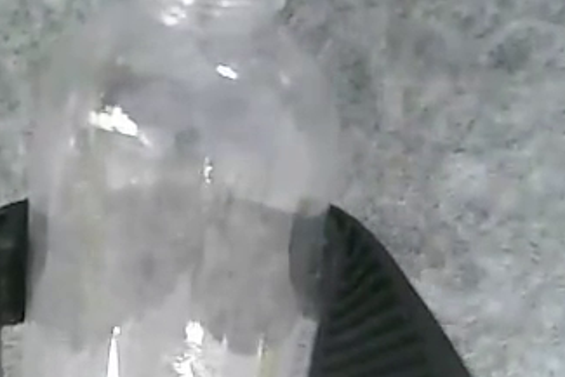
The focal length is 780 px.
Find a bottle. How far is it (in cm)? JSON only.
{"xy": [185, 160], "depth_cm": 12.3}
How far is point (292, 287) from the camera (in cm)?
13.4
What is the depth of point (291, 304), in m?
0.14
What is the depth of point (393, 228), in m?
0.14
